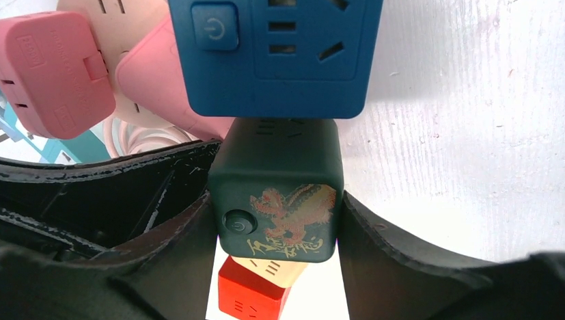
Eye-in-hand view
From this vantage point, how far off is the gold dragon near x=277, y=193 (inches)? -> 4.8 inches
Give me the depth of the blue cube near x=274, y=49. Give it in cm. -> 10.6 centimeters
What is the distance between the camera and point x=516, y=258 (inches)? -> 8.2 inches
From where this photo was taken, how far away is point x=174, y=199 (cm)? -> 16.2 centimeters
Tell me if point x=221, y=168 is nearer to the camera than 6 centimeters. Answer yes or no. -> No
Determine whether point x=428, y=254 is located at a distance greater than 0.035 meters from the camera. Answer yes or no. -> Yes
